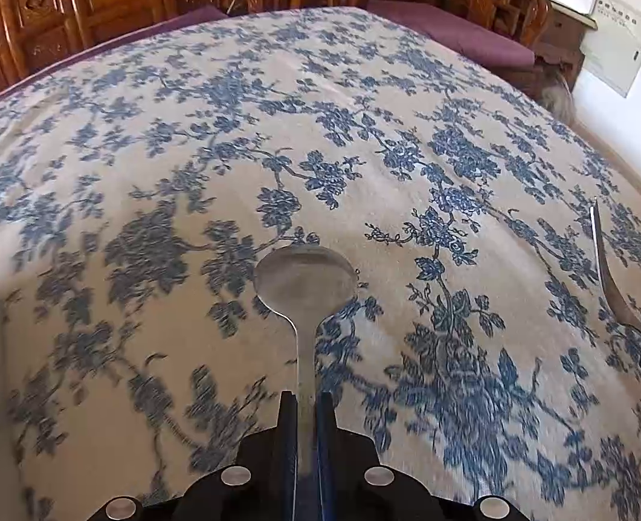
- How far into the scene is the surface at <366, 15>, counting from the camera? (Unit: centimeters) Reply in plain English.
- The estimated depth of the surface at <366, 15> from the camera is 53.4 cm.
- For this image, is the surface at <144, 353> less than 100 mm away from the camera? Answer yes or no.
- No.
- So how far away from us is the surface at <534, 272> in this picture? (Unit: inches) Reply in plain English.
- The surface at <534, 272> sits 7.6 in from the camera.
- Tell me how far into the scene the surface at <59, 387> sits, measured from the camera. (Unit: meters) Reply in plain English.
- Measured from the camera, the surface at <59, 387> is 0.135 m away.
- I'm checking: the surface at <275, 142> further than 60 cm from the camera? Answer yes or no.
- No.
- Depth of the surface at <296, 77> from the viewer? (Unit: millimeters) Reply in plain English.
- The z-distance from the camera to the surface at <296, 77> is 331 mm.
